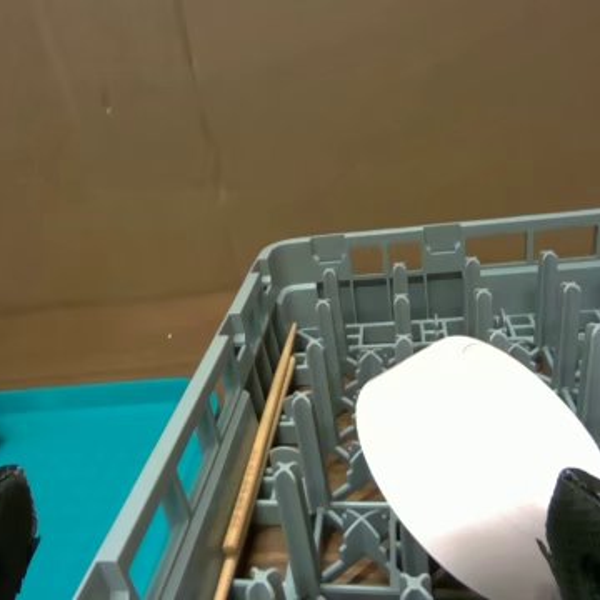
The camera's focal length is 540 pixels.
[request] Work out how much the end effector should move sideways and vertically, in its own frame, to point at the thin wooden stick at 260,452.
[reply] The in-plane displacement from the gripper axis to the thin wooden stick at 260,452 amounts to 18 mm left and 153 mm down.
